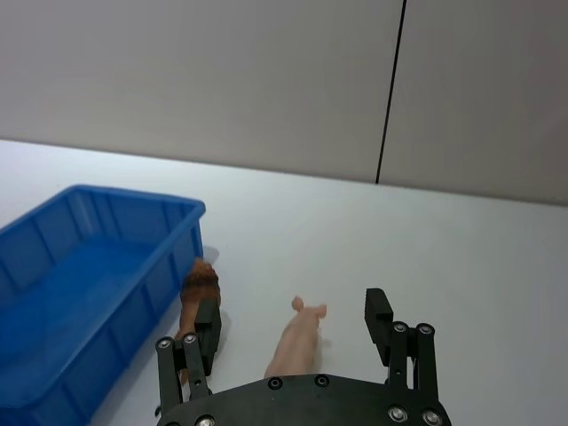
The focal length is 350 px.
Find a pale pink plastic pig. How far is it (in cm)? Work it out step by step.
Location: (293, 359)
Edge pixels: (281, 335), (315, 348)
Size in the image = sqrt((315 - 281)^2 + (348 - 335)^2) = 36 px
Physical size ≈ 3.0 cm
Depth = focal length * physical size / size in the image = 350 * 3.0 / 36 = 29.2 cm
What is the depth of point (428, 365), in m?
0.14
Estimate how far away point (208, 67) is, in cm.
54.9
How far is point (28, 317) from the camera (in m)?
0.34
